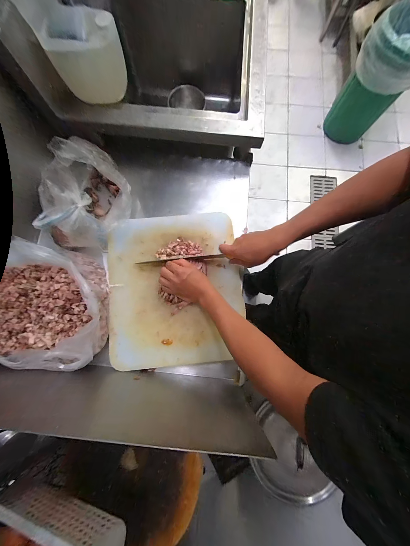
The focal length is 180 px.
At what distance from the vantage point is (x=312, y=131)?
156.0 cm

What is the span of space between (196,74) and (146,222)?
0.94 metres

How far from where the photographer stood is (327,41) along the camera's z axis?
1700mm

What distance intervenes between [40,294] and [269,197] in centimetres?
147.8

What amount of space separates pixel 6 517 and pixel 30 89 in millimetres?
828

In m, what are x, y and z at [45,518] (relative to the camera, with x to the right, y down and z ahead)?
(-0.255, 0.393, 0.276)

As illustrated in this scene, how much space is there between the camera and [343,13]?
63.18 inches

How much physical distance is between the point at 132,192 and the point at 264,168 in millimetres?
1298

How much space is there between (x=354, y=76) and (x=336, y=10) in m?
0.94

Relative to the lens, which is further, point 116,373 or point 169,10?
point 169,10

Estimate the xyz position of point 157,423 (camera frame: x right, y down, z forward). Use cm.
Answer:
(-9.9, 31.7, 37.0)

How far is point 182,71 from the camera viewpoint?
35.32 inches

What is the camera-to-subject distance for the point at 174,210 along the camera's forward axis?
1.902ft

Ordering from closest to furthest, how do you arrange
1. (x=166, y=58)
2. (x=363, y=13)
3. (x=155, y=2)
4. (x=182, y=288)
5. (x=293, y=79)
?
(x=182, y=288) < (x=155, y=2) < (x=166, y=58) < (x=363, y=13) < (x=293, y=79)

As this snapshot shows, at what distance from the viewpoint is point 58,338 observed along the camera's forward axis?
39.9cm

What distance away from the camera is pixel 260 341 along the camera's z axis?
0.32 m

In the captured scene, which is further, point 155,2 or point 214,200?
point 155,2

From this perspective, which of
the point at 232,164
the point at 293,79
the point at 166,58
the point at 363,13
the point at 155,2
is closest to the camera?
the point at 232,164

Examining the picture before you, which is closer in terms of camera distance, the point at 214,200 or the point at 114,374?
the point at 114,374

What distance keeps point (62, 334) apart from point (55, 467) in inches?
10.53

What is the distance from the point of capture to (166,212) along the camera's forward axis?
0.58 meters

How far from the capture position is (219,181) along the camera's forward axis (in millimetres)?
576

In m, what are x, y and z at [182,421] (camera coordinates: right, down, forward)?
(-0.047, 0.320, 0.379)
